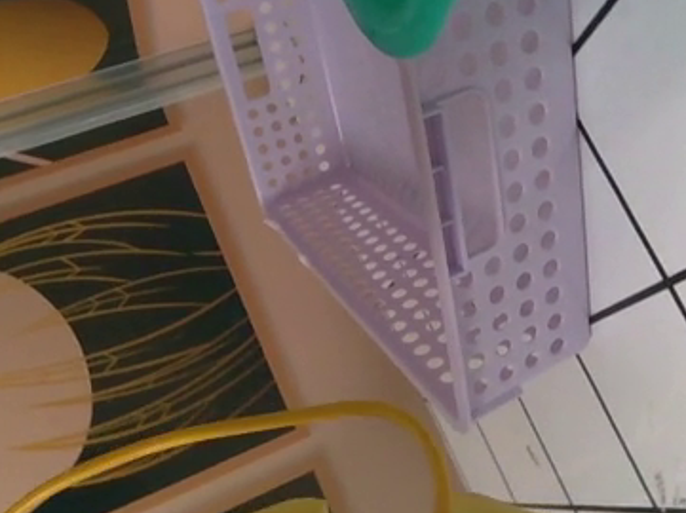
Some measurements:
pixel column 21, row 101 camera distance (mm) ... 768
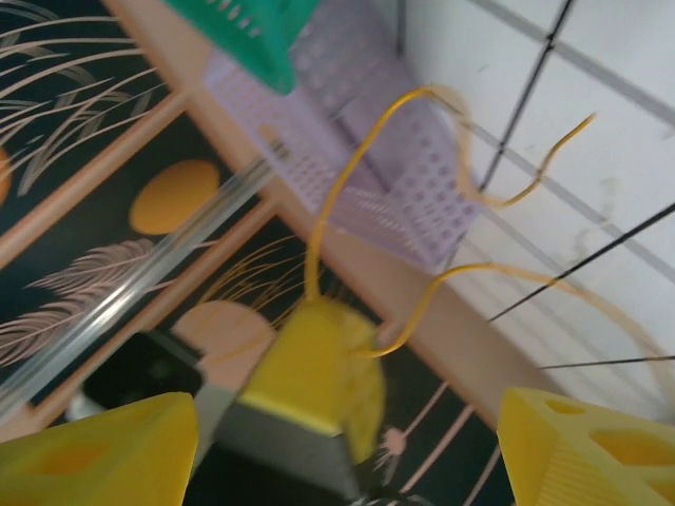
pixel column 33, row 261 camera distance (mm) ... 634
